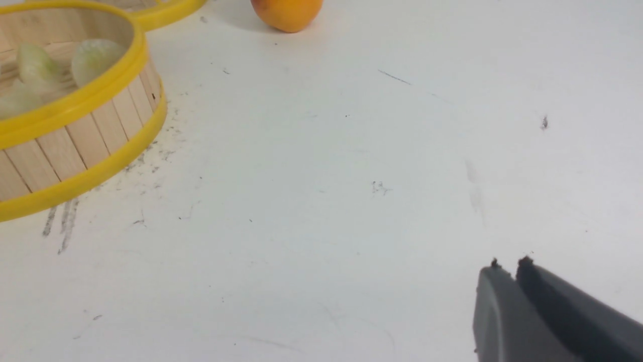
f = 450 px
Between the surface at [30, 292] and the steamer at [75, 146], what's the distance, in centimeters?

About 9.8 cm.

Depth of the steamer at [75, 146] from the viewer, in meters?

I'd say 0.305 m.

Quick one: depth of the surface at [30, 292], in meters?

Looks like 0.264 m.

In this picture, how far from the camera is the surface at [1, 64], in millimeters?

Somewhere near 410 mm.

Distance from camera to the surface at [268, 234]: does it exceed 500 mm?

no

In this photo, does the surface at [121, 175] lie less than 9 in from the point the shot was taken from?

no

